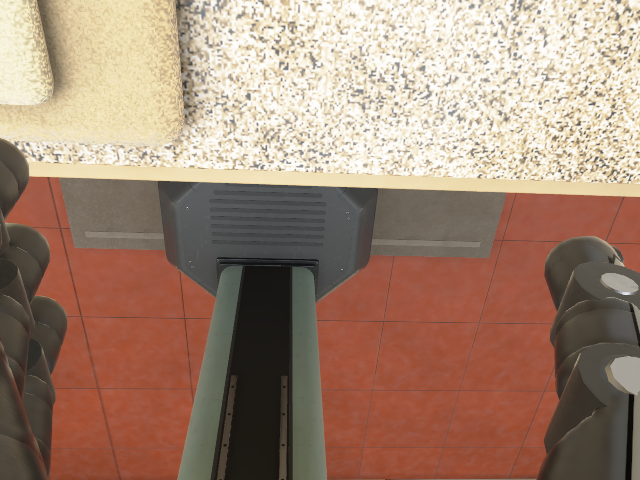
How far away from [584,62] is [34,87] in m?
0.42

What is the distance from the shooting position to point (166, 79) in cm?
36.7

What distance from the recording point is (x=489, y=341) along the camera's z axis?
5.780 feet

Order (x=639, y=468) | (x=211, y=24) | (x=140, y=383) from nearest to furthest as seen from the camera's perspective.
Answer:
1. (x=639, y=468)
2. (x=211, y=24)
3. (x=140, y=383)

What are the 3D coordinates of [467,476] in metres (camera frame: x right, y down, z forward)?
(0.636, 1.020, 2.162)

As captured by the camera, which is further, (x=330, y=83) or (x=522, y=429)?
(x=522, y=429)

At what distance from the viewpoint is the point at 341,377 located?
1820 millimetres

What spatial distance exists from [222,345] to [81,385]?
3.549 ft

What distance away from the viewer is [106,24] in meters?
0.34

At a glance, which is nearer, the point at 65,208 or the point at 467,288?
the point at 65,208

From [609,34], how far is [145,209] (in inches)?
48.86

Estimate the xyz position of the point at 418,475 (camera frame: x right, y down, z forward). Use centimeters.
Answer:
(42.1, 100.6, 214.3)

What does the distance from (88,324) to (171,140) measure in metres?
1.45

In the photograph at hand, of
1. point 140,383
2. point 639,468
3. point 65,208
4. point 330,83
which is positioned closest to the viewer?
point 639,468

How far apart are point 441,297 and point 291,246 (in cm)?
65.8

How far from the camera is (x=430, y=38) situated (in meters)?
0.40

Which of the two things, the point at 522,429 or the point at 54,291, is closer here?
the point at 54,291

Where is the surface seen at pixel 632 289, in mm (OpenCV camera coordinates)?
(70, 11, 112)

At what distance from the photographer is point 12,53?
31.9cm

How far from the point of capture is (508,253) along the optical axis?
61.91 inches

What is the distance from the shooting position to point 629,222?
153.4cm

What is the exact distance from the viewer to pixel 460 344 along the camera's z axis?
176.3 centimetres

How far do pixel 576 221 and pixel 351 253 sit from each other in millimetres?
760
